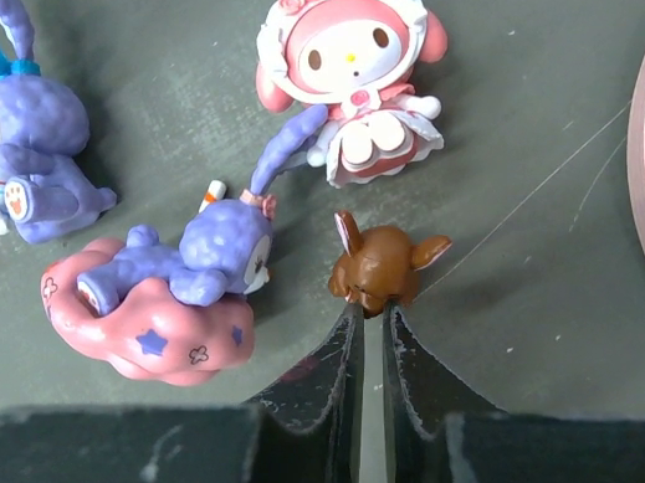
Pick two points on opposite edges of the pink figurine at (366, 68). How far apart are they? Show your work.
Actual size ≈ 4.8 cm
Edge pixels: (305, 104), (442, 25)
Size in pixels = √((442 − 305)² + (104 − 25)²) = 158 px
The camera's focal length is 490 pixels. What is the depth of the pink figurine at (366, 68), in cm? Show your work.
Depth = focal length × actual size ÷ size in pixels = 490 × 4.8 ÷ 158 = 14.9 cm
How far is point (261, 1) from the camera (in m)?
0.178
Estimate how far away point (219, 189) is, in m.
0.177
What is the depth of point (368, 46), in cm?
13.6
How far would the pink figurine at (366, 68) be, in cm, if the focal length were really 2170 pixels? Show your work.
Depth = focal length × actual size ÷ size in pixels = 2170 × 4.8 ÷ 158 = 65.9 cm
